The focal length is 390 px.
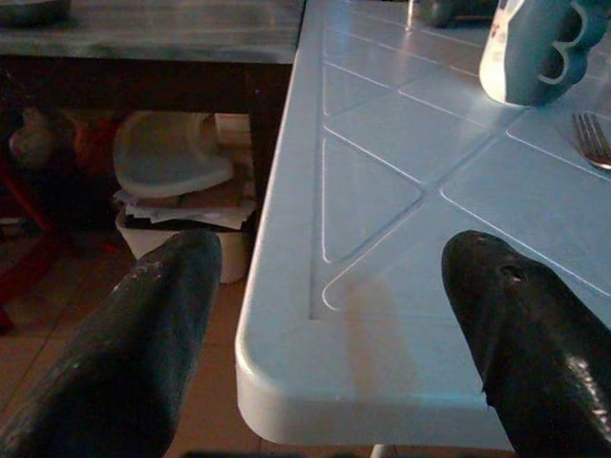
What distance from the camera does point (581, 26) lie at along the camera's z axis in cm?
26.9

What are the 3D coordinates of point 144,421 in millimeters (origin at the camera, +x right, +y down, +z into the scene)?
(-26, 31, 62)

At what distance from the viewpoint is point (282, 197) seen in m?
0.208

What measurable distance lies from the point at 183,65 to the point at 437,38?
1.044 feet

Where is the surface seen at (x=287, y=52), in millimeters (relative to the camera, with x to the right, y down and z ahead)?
(-26, -218, 473)

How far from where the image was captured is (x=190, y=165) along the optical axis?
897 mm

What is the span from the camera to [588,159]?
254 millimetres

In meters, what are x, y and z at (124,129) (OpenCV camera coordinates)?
(-0.460, -0.251, 0.957)

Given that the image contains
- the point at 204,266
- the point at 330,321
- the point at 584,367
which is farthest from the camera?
the point at 330,321

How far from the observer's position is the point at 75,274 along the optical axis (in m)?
0.990

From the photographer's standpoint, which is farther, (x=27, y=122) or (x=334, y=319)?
(x=27, y=122)

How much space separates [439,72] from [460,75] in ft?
0.062

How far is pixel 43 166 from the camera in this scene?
1.010m

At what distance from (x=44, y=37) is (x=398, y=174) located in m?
0.521

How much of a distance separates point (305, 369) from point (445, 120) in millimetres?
222

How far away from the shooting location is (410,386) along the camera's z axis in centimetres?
13.1

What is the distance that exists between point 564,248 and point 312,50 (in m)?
0.297

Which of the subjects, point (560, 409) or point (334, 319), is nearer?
point (560, 409)

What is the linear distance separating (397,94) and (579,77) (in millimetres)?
134

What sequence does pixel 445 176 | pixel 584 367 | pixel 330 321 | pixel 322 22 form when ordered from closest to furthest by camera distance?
pixel 584 367 → pixel 330 321 → pixel 445 176 → pixel 322 22

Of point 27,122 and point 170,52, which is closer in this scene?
point 170,52

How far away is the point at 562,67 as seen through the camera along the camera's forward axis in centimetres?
28.9

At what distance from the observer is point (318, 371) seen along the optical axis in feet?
0.439
